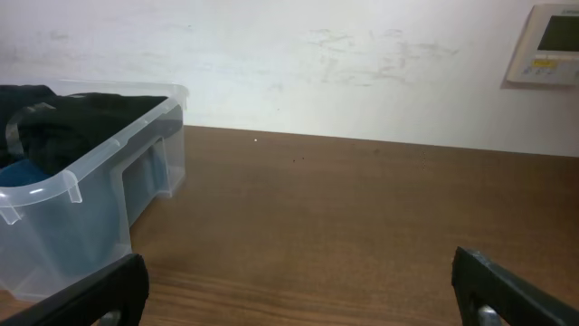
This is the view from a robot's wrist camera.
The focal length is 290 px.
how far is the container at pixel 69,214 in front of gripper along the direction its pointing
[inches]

4.8 inches

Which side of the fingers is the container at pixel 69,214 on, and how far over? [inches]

Left: 6.9 inches

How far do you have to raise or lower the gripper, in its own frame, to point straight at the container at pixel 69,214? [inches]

Down: 2.5 inches

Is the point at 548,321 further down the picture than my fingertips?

Yes

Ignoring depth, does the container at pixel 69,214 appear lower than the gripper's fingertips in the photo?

No

